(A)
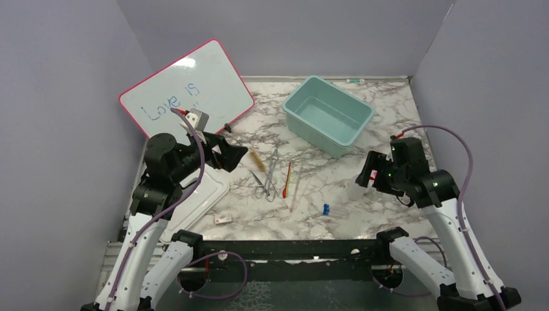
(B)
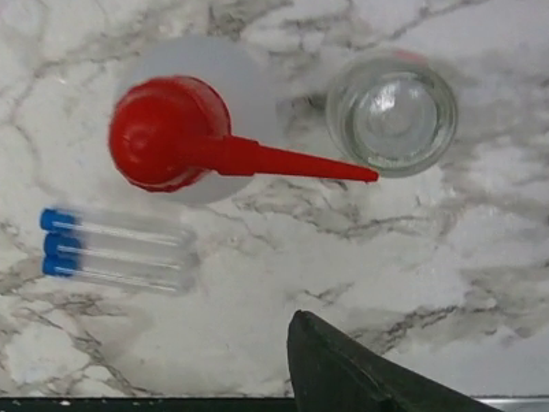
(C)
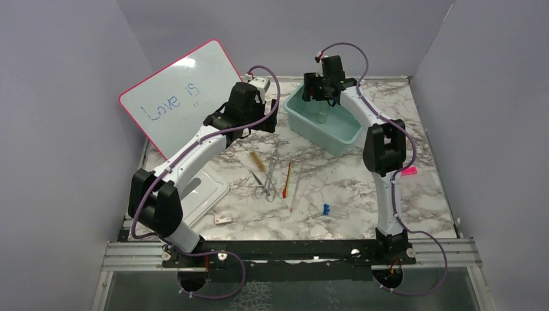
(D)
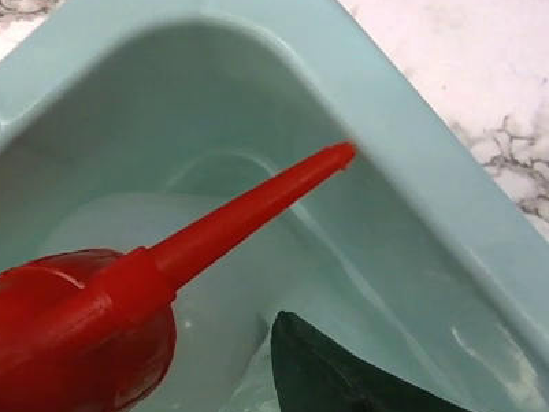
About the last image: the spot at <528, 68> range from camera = 24 centimetres
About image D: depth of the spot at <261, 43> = 9 centimetres
